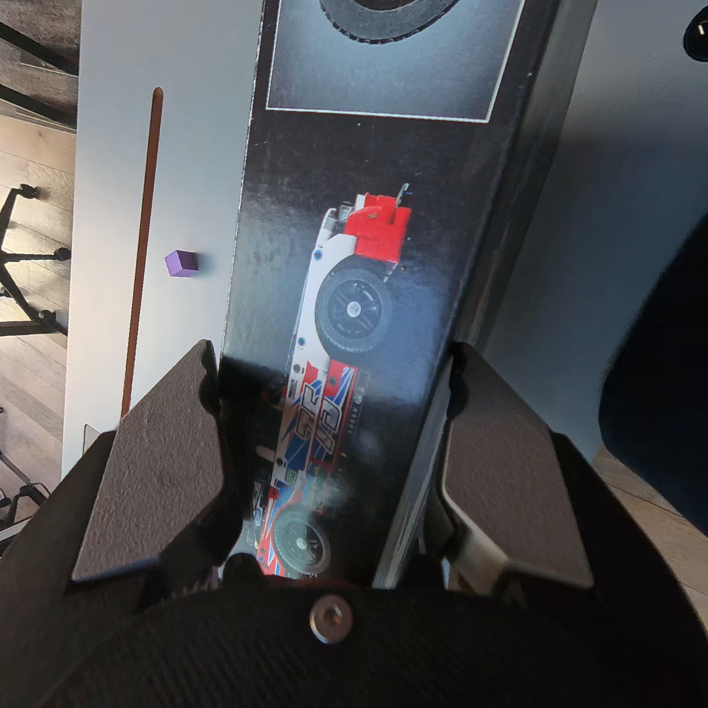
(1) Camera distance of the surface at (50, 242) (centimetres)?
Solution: 177.6 cm
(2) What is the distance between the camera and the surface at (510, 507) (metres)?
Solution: 0.069 m
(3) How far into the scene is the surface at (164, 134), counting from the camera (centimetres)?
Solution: 45.2 cm
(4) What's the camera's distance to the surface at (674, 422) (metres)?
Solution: 0.254 m
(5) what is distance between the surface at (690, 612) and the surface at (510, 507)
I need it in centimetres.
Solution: 2.7 cm
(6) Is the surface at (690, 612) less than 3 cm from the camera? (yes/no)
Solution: No
